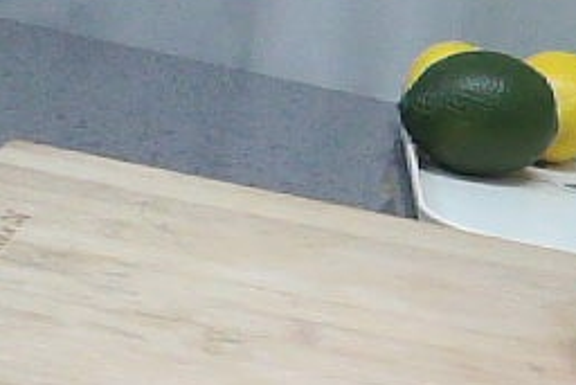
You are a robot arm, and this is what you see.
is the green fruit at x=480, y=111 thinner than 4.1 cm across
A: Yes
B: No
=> B: No
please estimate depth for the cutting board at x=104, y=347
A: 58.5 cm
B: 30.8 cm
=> B: 30.8 cm
